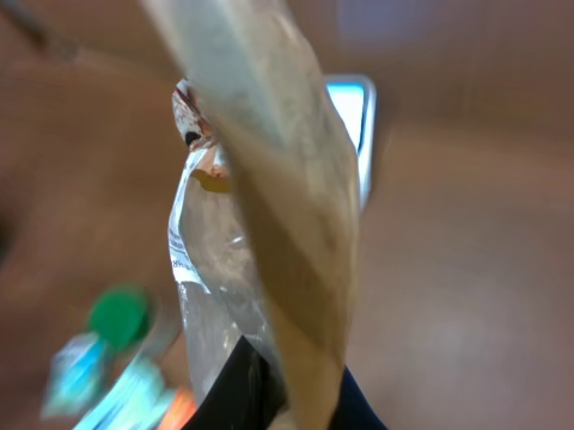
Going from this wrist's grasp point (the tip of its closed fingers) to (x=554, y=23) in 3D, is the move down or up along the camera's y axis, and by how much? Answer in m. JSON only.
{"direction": "up", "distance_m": 0.198}

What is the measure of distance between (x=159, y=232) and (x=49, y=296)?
181 millimetres

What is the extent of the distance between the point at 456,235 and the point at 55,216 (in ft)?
1.911

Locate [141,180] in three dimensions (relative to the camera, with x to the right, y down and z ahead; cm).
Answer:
(-22.3, -5.2, 59.7)

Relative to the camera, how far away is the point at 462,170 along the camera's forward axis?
47.9 cm

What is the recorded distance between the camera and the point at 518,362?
0.380m

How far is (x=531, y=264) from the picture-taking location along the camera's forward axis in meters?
0.414

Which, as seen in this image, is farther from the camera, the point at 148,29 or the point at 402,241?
the point at 148,29

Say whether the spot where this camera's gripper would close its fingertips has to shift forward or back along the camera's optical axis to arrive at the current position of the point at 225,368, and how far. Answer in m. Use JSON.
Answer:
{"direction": "back", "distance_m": 0.021}

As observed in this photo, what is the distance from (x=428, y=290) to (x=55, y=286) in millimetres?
504

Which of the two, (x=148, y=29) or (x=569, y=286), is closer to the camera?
(x=569, y=286)

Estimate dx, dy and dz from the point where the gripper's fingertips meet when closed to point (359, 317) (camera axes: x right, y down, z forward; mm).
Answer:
(80, 81, 341)

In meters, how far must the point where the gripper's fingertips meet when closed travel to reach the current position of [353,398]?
0.034

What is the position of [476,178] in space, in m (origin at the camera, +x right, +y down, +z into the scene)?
(0.232, -0.045, 0.470)

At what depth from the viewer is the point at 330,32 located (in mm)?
435

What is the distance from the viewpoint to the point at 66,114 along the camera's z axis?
2.325 ft

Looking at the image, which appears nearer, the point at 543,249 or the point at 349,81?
the point at 543,249

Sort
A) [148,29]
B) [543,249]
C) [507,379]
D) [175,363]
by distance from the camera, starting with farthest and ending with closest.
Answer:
1. [148,29]
2. [175,363]
3. [543,249]
4. [507,379]

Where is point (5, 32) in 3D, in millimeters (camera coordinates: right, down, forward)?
(-600, -389, 825)

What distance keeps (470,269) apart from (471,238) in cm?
3.8

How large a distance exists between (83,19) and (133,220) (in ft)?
1.170

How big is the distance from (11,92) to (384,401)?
2.877 ft

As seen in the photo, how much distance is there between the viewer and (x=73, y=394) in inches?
17.41

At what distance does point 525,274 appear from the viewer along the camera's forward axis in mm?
411

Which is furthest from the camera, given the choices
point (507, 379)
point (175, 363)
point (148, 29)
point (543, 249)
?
point (148, 29)

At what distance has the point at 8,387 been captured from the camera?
50.6 cm

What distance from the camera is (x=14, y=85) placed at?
0.786m
